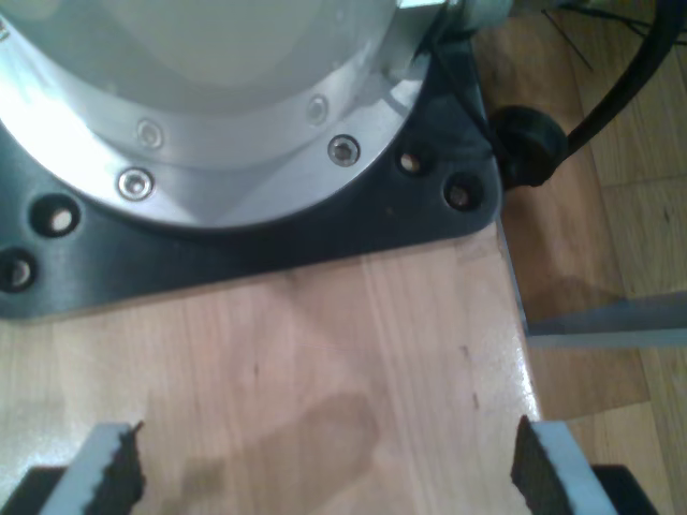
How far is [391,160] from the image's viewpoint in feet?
0.562

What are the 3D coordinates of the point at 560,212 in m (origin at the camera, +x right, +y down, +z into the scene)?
(0.352, -0.081, 1.071)

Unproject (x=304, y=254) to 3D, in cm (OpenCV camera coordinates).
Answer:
(-1.0, -0.2, 16.8)

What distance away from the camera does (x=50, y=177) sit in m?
0.161

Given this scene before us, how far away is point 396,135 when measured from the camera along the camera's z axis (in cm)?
17.2

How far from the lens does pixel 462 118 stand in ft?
0.603

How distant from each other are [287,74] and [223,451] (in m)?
0.110

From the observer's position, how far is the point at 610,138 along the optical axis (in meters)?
1.097

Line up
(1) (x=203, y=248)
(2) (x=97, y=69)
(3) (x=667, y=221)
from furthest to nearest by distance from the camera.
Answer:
(3) (x=667, y=221)
(1) (x=203, y=248)
(2) (x=97, y=69)

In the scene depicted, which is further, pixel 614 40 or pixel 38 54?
pixel 614 40

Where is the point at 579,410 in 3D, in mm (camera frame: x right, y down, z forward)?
(359, 227, 1010)

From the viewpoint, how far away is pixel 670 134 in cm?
110.9

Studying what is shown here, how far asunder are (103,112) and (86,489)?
61 mm

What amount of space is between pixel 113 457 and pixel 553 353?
97.4 centimetres

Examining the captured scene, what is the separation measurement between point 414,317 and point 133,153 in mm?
87

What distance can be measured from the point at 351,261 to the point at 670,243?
1.053 meters

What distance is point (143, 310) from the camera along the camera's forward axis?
0.567ft

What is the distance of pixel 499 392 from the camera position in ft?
0.600

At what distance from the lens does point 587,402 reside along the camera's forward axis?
1.012 m

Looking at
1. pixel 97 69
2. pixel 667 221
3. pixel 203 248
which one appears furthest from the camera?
pixel 667 221

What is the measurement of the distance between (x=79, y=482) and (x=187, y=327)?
0.069 m

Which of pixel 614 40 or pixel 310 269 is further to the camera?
pixel 614 40

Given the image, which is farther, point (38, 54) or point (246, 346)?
point (246, 346)
